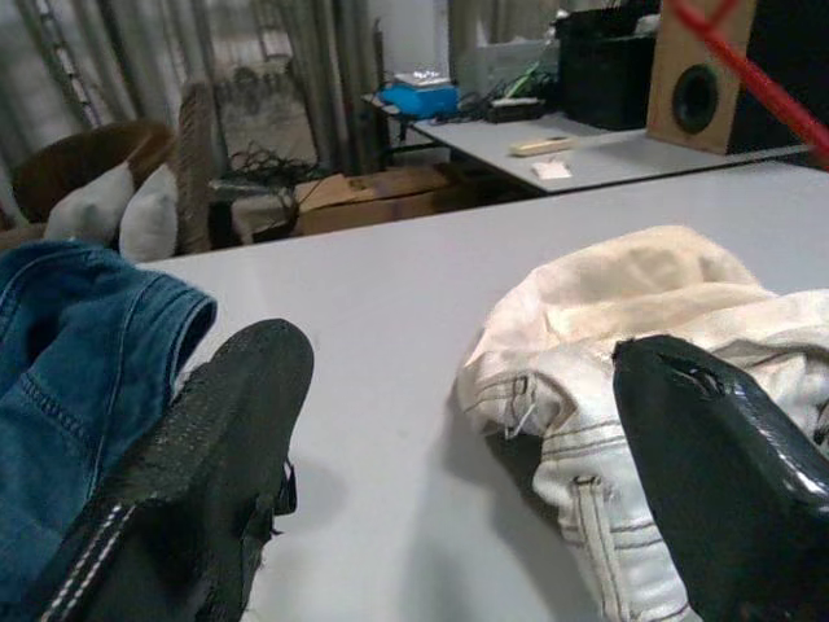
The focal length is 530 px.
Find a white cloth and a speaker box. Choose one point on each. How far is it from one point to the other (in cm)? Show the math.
White cloth: pixel (87, 214), depth ≈ 118.1 cm
Speaker box: pixel (701, 109), depth ≈ 87.7 cm
Offset in the image plane ≈ 123.2 cm
Depth offset = 118.1 − 87.7 = 30.4 cm
Distance = √(offset in the image plane² + depth offset²) = √(123.2² + 30.4²) = 126.9 cm
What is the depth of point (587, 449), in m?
0.197
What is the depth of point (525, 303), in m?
0.381
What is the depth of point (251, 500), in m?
0.074
